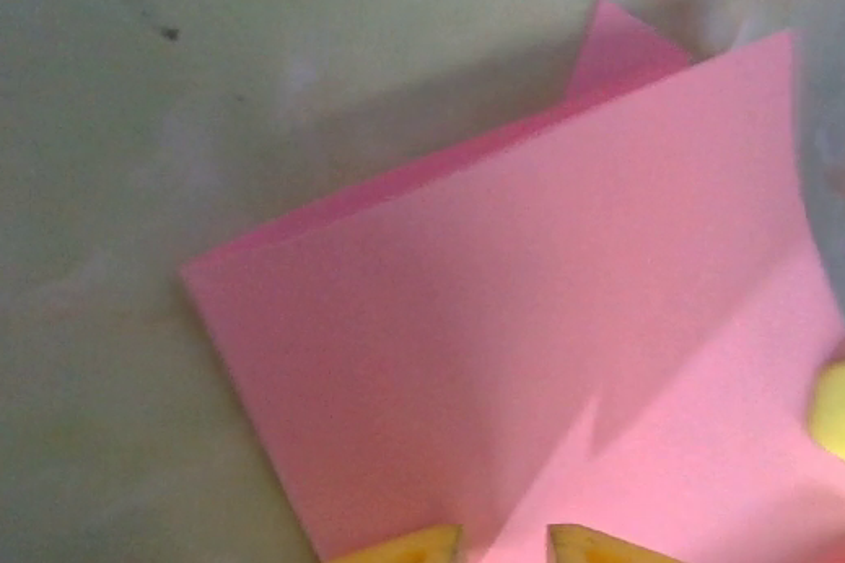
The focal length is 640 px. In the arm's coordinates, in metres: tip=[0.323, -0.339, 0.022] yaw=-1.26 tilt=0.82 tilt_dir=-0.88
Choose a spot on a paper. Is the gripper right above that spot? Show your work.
Paper: pixel (569, 319)
Spot straight below the gripper: (487, 505)
Offset right in the image ≈ 0.017 m
Offset up in the image ≈ 0.026 m
Image right, in the arm's axes = (cos(yaw), sin(yaw)) = (cos(-1.26), sin(-1.26)) = (0.306, -0.952)
Image up, in the arm's axes = (-sin(yaw), cos(yaw)) = (0.952, 0.306)
Move = offset right * image right + offset up * image up = 0.017 * (0.306, -0.952) + 0.026 * (0.952, 0.306) = (0.030, -0.008) m
Goal = tip + move = (0.323, -0.339) + (0.030, -0.008) = (0.353, -0.347) m
Distance to move = sqrt(0.030^2 + (-0.008)^2) = 0.031 m
Lined up (within 0.02 m)? 0.031 >= 0.02, so no
